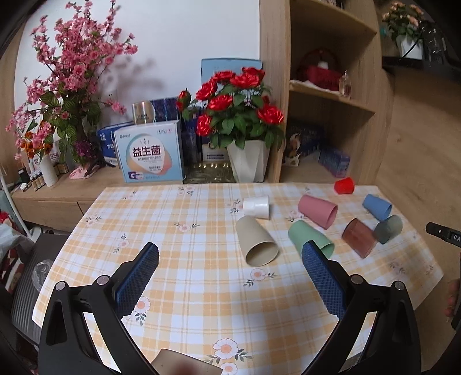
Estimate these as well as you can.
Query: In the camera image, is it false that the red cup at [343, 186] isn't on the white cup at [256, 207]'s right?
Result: yes
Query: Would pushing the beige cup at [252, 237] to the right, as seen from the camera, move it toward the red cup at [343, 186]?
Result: yes
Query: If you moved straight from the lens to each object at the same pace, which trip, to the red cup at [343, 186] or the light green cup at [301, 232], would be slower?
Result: the red cup
